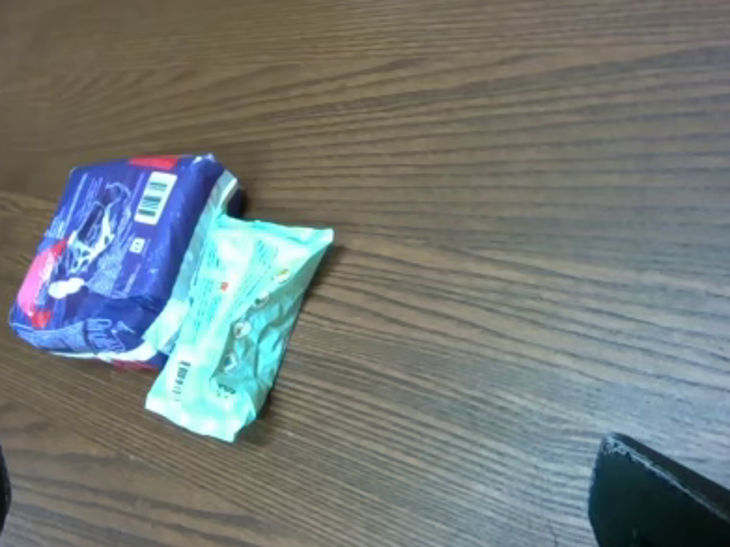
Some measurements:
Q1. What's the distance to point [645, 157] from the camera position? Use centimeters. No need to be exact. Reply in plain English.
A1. From the lens, point [645, 157] is about 30 centimeters away.

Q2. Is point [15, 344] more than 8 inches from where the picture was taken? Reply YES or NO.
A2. YES.

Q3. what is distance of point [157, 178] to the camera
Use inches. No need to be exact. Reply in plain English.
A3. Point [157, 178] appears at a camera distance of 14 inches.

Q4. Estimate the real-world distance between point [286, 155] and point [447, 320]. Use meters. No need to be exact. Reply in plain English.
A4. Taking depth into account, point [286, 155] and point [447, 320] are 0.16 meters apart.

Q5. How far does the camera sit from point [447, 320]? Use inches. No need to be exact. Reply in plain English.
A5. Seen from the camera, point [447, 320] lies at a depth of 12 inches.

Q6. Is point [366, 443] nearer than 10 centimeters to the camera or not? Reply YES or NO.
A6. NO.

